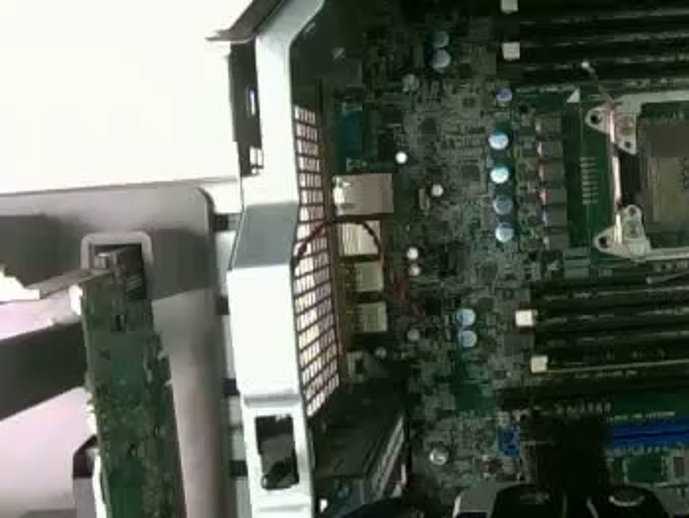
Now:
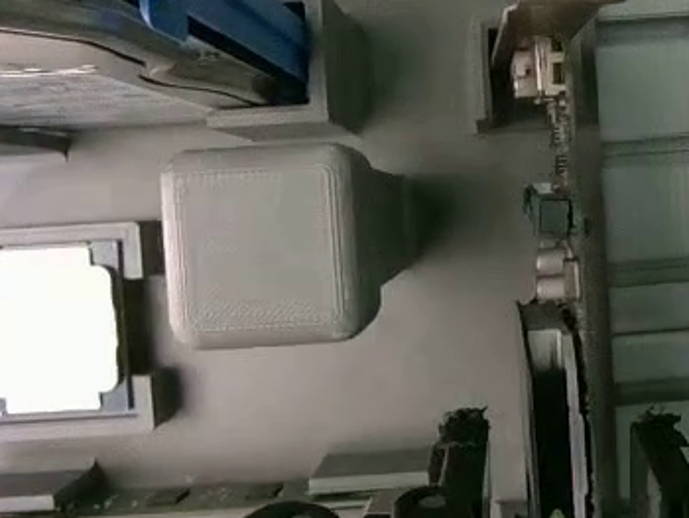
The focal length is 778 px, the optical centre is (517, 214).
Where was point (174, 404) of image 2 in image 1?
out of view
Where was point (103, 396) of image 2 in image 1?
out of view
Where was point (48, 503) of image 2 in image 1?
out of view
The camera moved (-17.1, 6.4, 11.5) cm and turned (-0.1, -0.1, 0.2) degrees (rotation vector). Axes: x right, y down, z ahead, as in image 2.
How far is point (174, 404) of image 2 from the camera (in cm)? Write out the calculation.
Same point in image 1: out of view, so can't triangulate
Depth ≈ 24.9 cm
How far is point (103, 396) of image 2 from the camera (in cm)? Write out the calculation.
Same point in image 1: out of view, so can't triangulate
Depth ≈ 23.7 cm
